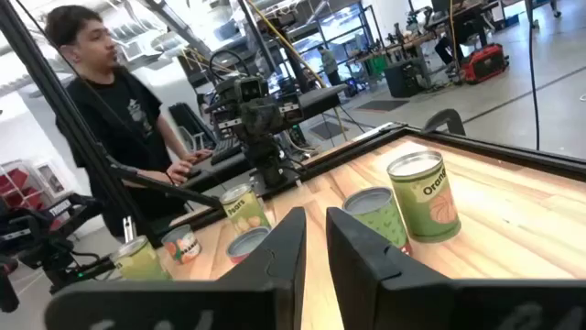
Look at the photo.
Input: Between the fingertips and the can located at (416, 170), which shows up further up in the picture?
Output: The can located at (416, 170)
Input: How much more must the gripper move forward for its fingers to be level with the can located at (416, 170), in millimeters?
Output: Roughly 233 mm
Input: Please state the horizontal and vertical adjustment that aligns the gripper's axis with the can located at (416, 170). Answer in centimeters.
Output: 13.7 cm right, 7.2 cm down
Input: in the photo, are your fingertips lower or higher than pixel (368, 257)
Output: Higher
